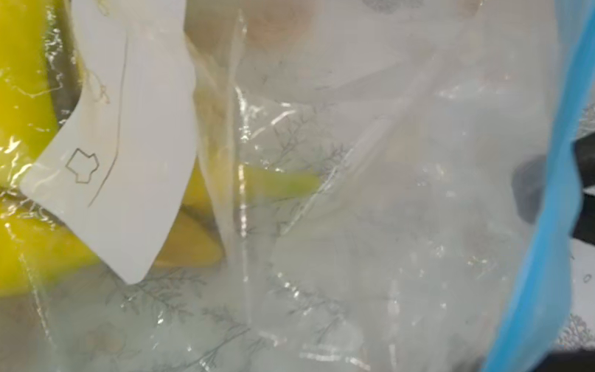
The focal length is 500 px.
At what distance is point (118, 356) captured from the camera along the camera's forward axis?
0.21m

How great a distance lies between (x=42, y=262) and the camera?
17.8 centimetres

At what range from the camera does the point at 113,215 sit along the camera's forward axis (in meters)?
0.16

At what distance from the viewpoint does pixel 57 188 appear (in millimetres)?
162

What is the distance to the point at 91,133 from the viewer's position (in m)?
0.16

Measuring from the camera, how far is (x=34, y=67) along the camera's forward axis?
0.17 m

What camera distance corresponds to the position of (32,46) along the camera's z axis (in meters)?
0.17

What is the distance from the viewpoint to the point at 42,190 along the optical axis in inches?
6.40

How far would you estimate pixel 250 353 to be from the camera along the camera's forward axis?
197 mm
